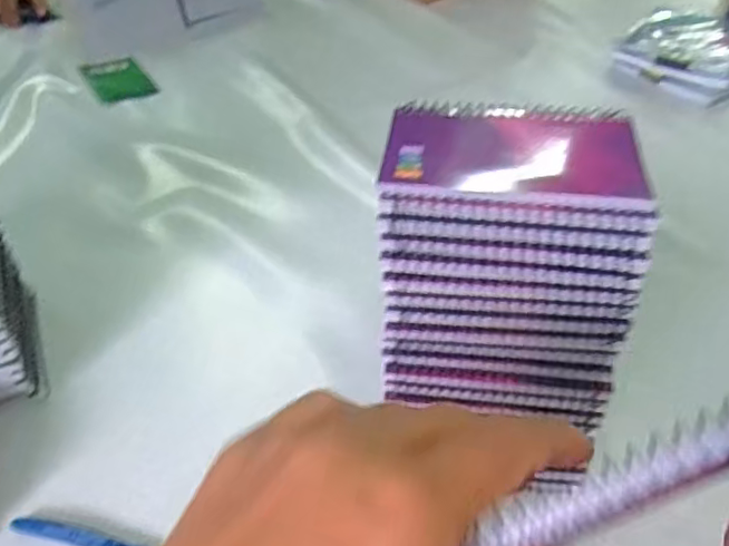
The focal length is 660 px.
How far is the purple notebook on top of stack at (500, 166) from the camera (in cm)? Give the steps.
Opposite edges: (386, 143), (643, 164)
Real size ≈ 13.3 cm
Size in the image = √((643 − 386)² + (164 − 143)²) = 258 px
Depth = focal length × real size / size in the image = 660 × 13.3 / 258 = 34.0 cm
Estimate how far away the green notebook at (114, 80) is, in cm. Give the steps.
Opposite edges: (79, 68), (159, 91)
Real size ≈ 11.2 cm
Size in the image = √((159 − 79)² + (91 − 68)²) = 83 px
Depth = focal length × real size / size in the image = 660 × 11.2 / 83 = 89.1 cm
